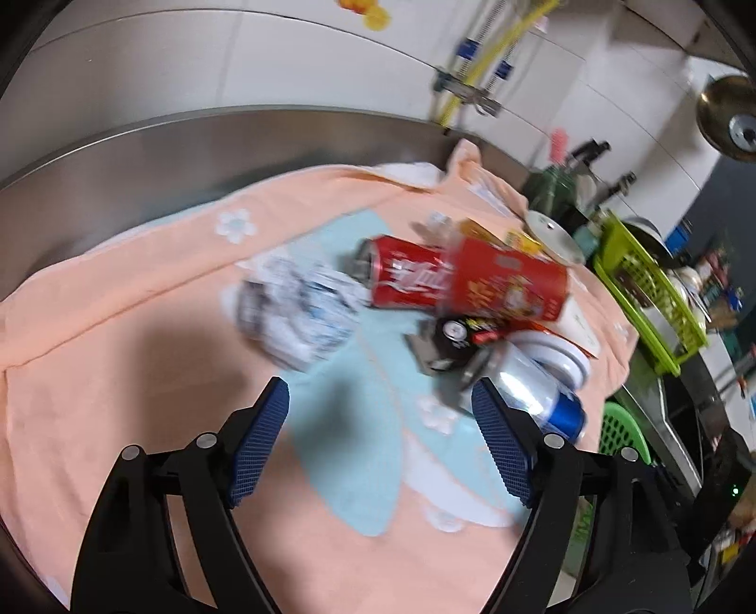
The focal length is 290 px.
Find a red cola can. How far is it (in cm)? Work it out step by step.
Pixel: (402, 274)
Opposite edges: (392, 307), (409, 242)
Apparent size = sqrt((409 - 392)**2 + (307 - 242)**2) = 67 px
Actual size ~ 5.7 cm
Distance from the camera = focal length * actual size / apparent size = 290 * 5.7 / 67 = 24.7 cm
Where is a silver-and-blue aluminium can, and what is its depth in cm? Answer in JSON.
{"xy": [523, 384], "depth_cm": 18.9}
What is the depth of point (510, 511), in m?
0.178
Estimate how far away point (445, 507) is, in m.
0.169
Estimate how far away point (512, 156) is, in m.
0.618
